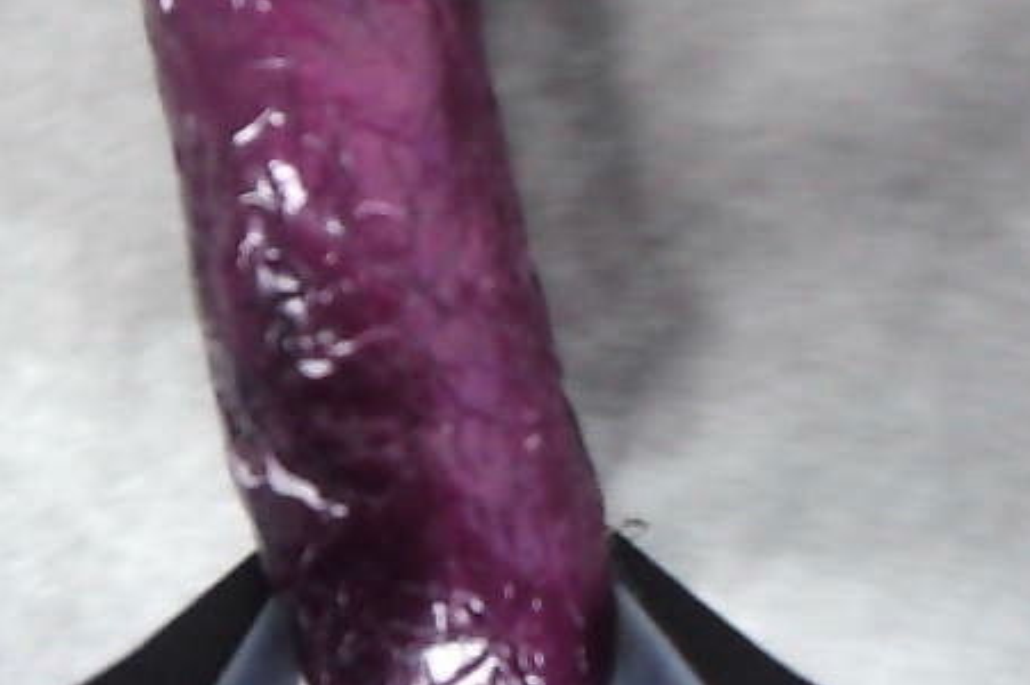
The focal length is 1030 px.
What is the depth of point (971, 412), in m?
0.128
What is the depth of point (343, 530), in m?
0.095
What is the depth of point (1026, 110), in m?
0.117
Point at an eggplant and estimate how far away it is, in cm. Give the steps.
Position in the image: (377, 316)
Opposite edges: (206, 336), (531, 263)
Size in pixels = √((531 − 206)² + (336 − 263)²) = 333 px
True size ≈ 3.1 cm
Depth = focal length × true size ÷ size in pixels = 1030 × 3.1 ÷ 333 = 9.6 cm
